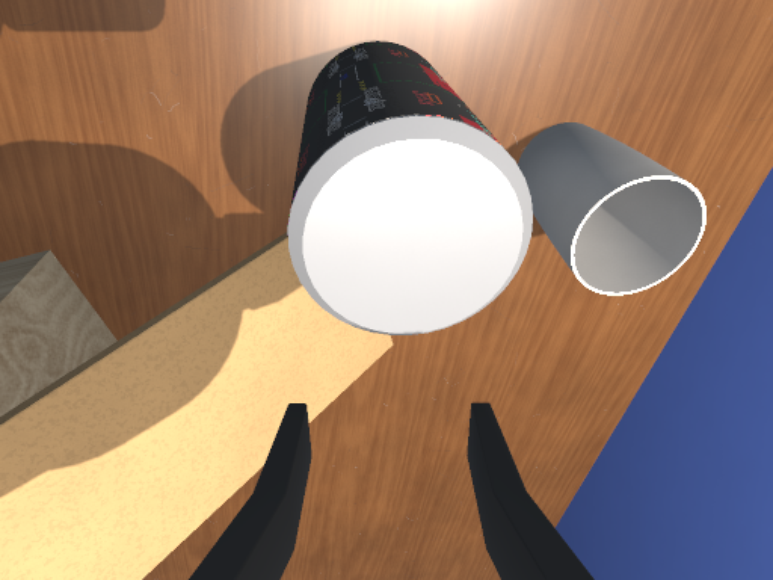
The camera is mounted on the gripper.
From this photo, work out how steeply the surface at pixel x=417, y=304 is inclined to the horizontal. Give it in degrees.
0
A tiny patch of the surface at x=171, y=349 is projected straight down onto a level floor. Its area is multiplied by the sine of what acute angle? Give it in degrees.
48
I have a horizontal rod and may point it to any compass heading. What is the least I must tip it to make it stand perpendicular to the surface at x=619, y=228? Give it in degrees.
2
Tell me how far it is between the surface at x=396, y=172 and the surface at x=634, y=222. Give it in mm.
155
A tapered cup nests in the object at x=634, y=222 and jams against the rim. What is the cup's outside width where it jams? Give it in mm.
49
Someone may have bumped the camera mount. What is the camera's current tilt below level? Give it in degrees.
55
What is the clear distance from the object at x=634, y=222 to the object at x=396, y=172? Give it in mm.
38
